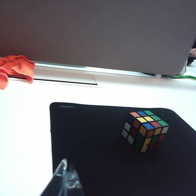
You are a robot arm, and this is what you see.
Find the left/right offset of the cube at (145, 131) relative to the tips of the gripper.
a) 119 mm to the right b) 119 mm to the left
-> a
How far ahead along the tool axis is the cube at (145, 131) from the TCP?
a) 203 mm b) 347 mm
-> a
